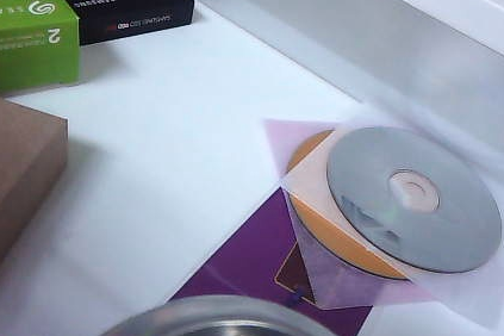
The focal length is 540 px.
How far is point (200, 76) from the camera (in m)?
0.389
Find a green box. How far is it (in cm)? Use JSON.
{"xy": [1, 35], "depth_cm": 29.3}
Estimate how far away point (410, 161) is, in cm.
37.3
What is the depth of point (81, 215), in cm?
27.8
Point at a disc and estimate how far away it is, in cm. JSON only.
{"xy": [417, 203], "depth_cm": 34.6}
